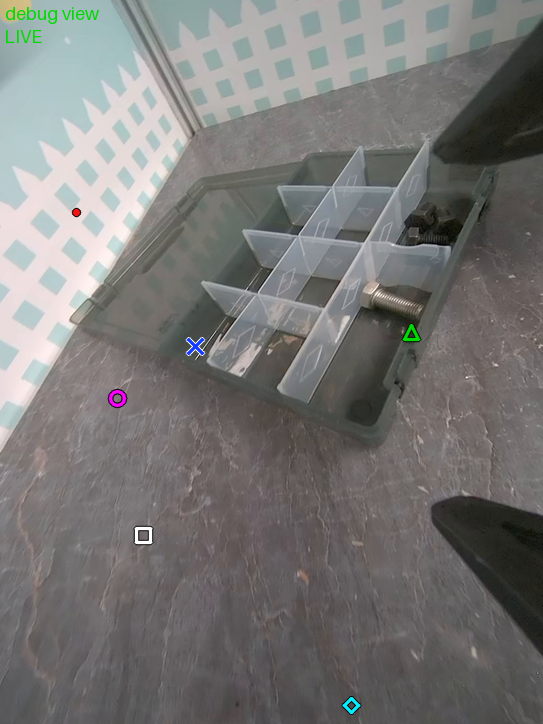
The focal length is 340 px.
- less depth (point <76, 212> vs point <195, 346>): point <195, 346>
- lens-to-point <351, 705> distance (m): 0.20
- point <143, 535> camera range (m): 0.28
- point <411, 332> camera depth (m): 0.29
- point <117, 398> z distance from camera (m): 0.36
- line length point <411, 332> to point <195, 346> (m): 0.19
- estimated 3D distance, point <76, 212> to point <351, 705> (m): 0.60
